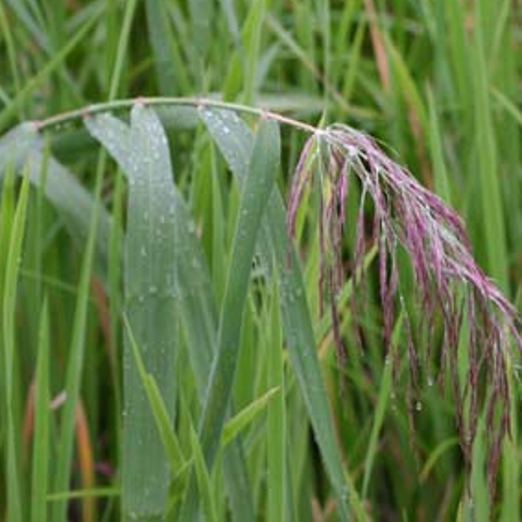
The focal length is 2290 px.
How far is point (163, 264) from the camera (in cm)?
133.6
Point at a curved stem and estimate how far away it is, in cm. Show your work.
Position in the image: (172, 100)
Endpoints: (35, 122), (320, 130)
Size in the image = √((320 - 35)² + (130 - 122)²) = 285 px
Real size ≈ 16.9 cm
Distance from the camera = focal length × real size / size in the image = 2290 × 16.9 / 285 = 135.8 cm
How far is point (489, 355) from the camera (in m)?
1.178
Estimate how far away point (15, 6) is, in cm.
167.1
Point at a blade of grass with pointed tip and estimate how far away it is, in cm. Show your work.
Position in the image: (238, 283)
Endpoints: (209, 463), (268, 120)
Size in the image = √((268 - 209)² + (463 - 120)²) = 348 px
Real size ≈ 19.5 cm
Distance from the camera = focal length × real size / size in the image = 2290 × 19.5 / 348 = 128.3 cm
